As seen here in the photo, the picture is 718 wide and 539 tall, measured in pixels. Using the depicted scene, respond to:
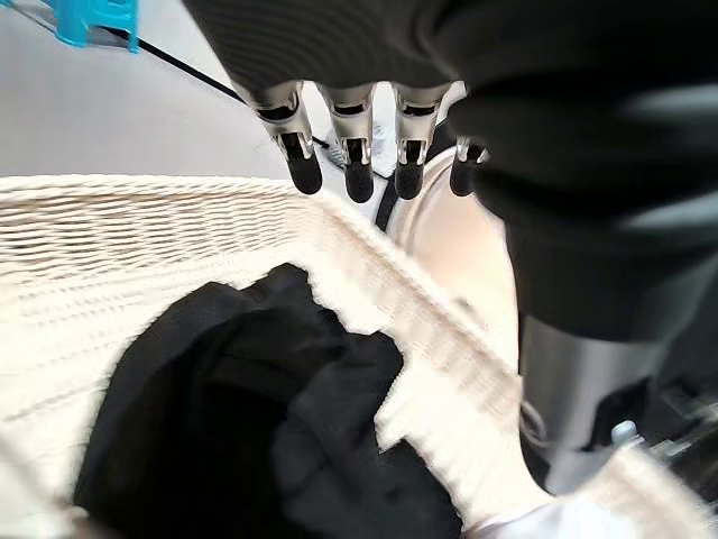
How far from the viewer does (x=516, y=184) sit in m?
0.058

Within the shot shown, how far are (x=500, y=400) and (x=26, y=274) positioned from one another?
0.377 meters

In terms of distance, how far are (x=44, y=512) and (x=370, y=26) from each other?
21.2 cm

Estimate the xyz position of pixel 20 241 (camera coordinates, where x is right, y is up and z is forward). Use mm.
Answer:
(-217, 30, 220)

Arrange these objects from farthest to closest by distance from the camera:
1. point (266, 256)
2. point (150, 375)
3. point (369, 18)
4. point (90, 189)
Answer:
point (266, 256), point (90, 189), point (150, 375), point (369, 18)

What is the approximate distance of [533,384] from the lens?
0.266ft

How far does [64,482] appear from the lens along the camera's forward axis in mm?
172

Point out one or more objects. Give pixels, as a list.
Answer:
- black cloth (259, 427)

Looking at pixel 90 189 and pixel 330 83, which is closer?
pixel 330 83

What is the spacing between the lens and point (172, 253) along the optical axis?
30.1 centimetres

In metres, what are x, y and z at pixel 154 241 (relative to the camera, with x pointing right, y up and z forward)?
(-0.172, 0.039, 0.285)

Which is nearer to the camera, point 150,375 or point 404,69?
point 404,69

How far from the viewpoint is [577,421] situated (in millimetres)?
79

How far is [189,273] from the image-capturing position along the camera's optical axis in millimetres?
306

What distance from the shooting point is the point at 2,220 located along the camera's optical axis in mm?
208

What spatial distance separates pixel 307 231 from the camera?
0.421 metres

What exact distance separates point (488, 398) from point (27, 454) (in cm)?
32.5

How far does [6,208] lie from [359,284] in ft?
0.934
